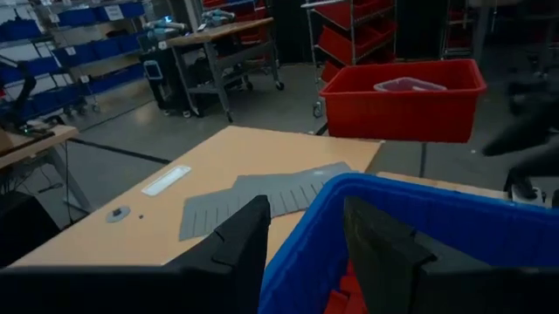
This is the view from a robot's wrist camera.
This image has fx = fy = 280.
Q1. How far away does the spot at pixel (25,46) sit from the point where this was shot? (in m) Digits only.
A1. 4.35

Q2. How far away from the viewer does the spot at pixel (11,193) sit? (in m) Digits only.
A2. 1.47

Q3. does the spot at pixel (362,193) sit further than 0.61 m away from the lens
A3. No

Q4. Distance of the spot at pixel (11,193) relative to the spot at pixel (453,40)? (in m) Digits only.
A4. 4.21

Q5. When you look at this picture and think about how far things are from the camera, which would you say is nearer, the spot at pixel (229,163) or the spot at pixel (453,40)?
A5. spot at pixel (229,163)

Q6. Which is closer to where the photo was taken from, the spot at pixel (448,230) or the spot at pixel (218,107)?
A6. spot at pixel (448,230)

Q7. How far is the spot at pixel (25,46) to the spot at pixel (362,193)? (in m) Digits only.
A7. 5.93

